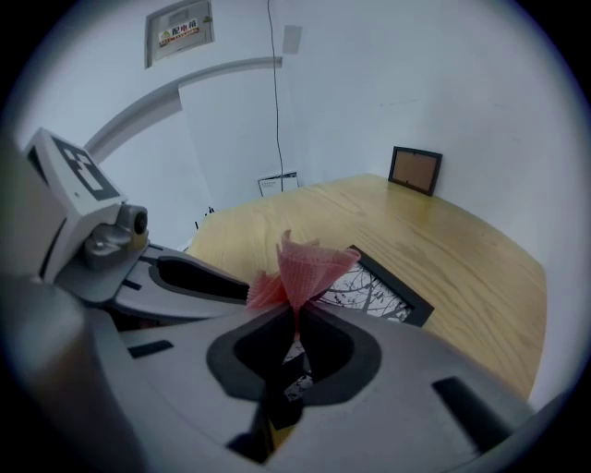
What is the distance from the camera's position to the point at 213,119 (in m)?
0.633

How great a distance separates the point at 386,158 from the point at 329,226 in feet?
1.205

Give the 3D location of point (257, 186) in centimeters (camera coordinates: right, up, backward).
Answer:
(-27.7, 33.8, -94.3)

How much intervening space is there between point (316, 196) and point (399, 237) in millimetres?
223

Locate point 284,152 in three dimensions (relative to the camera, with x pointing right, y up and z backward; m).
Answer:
(-0.077, 0.554, -0.875)

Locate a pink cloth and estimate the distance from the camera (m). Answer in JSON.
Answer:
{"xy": [302, 266], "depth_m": 0.096}

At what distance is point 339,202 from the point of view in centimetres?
30.2

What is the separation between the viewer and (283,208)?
320 mm

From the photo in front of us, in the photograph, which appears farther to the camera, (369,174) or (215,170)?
(215,170)

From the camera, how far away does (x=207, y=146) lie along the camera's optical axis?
0.707m

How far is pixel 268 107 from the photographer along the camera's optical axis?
68.9cm

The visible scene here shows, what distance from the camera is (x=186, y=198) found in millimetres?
864

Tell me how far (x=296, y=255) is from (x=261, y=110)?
3.307ft

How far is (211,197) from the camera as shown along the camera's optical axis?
2.909 ft

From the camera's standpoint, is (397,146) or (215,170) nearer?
(397,146)

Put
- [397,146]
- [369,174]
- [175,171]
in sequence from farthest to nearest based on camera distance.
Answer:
[175,171] > [369,174] > [397,146]

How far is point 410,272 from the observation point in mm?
132

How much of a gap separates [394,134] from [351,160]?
0.750 ft
